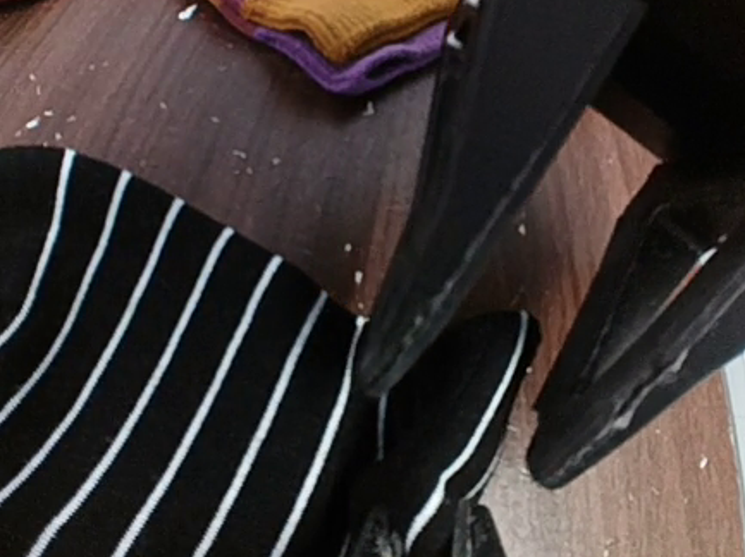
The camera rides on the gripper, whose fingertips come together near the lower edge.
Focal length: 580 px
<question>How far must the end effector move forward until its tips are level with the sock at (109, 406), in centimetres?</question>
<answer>0.5 cm.</answer>
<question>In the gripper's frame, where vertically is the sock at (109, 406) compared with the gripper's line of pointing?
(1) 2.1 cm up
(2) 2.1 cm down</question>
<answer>(1) 2.1 cm up</answer>
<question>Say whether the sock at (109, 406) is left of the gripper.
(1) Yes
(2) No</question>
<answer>(1) Yes</answer>
